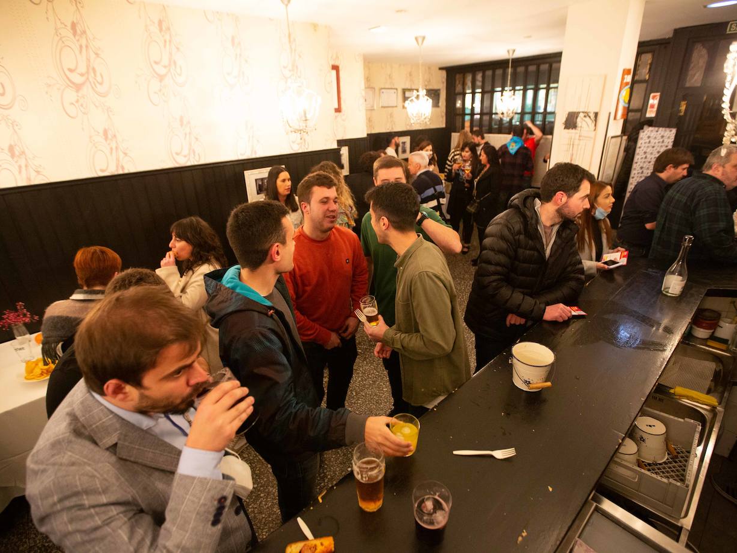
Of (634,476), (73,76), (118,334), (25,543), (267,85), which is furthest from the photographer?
(267,85)

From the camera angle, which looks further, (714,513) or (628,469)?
(714,513)

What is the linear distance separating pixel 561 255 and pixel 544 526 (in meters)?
1.54

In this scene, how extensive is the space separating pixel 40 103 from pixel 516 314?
4052mm

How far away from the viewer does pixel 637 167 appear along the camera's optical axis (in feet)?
18.9

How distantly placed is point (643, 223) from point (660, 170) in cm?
53

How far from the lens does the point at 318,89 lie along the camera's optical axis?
471 centimetres

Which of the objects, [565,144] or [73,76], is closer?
[73,76]

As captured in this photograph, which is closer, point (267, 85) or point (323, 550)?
point (323, 550)

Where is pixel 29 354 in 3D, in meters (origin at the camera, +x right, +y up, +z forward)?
(-2.16, -0.49, 2.36)

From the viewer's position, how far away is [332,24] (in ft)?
15.4

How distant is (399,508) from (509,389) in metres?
0.68

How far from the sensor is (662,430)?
1.55 meters

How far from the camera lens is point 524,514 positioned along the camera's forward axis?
101 cm

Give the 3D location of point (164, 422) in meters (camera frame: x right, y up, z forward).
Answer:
(-0.54, -0.39, 0.98)

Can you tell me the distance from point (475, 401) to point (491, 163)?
480cm

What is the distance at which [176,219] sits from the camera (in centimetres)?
398

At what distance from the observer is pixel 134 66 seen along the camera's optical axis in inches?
136

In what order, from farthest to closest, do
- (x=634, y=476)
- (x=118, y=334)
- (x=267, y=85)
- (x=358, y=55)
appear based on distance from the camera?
(x=358, y=55) → (x=267, y=85) → (x=634, y=476) → (x=118, y=334)

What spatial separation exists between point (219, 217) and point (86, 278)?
97.6 inches

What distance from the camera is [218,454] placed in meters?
0.87

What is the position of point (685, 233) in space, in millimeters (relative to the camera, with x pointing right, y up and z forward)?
(2293, 307, 2579)

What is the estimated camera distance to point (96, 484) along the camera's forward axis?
2.60 ft
